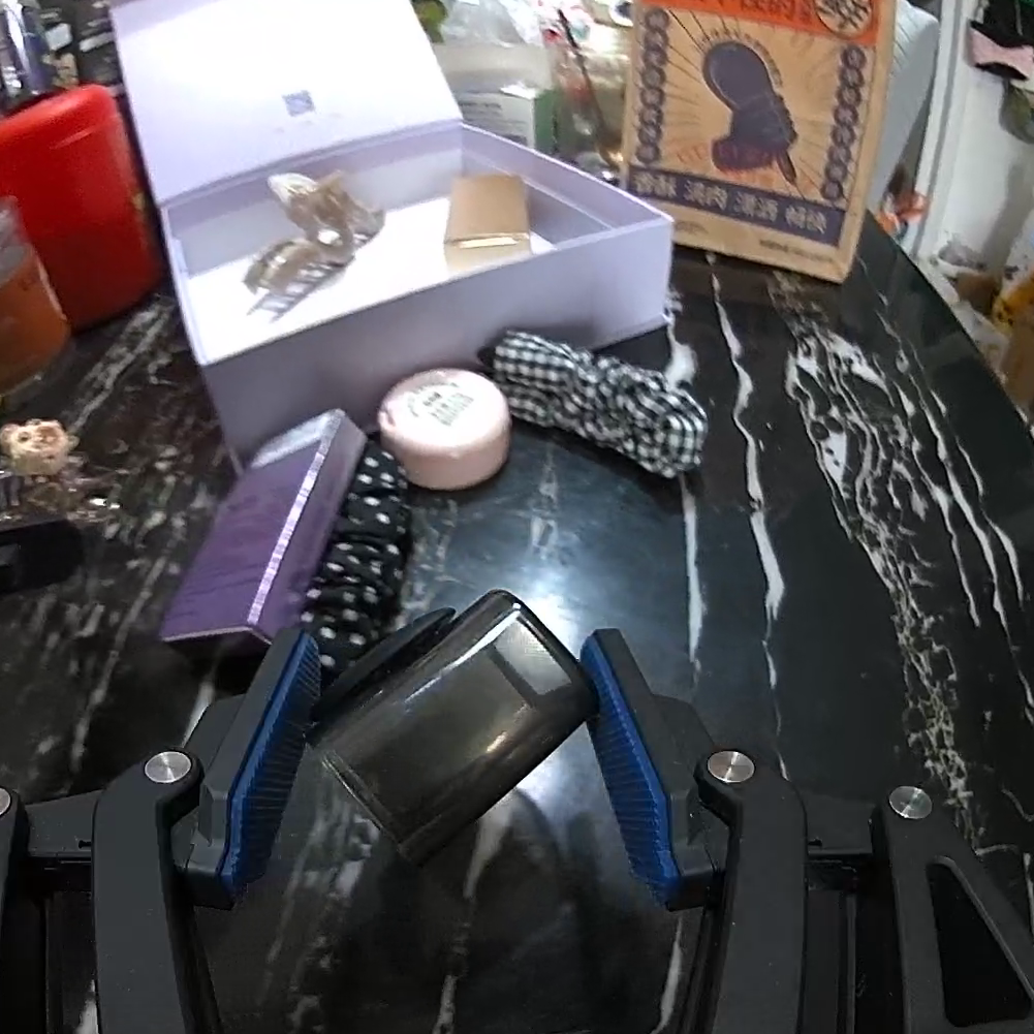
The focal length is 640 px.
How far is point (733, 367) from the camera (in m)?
0.282
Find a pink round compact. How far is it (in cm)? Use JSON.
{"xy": [442, 424], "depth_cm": 23.6}
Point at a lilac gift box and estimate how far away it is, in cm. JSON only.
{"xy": [270, 36], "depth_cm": 37.0}
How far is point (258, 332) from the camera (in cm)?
33.2
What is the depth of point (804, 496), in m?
0.223
